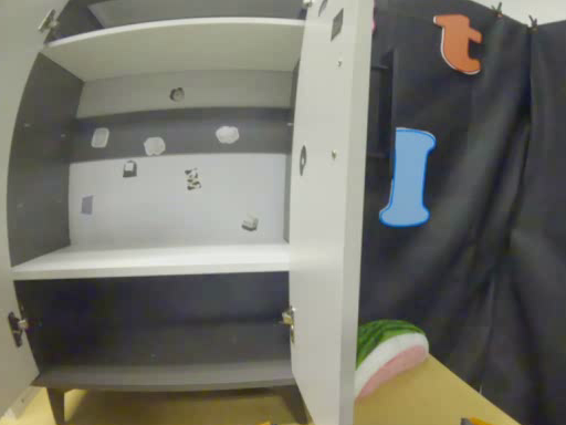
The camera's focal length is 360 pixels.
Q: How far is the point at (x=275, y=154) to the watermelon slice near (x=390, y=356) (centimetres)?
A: 56 centimetres
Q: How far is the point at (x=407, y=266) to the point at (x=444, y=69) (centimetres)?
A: 71 centimetres
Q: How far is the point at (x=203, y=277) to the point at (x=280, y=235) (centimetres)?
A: 21 centimetres
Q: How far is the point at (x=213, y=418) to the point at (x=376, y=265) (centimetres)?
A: 62 centimetres
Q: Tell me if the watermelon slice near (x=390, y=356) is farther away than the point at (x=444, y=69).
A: no
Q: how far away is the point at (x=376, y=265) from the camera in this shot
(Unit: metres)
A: 0.95 metres
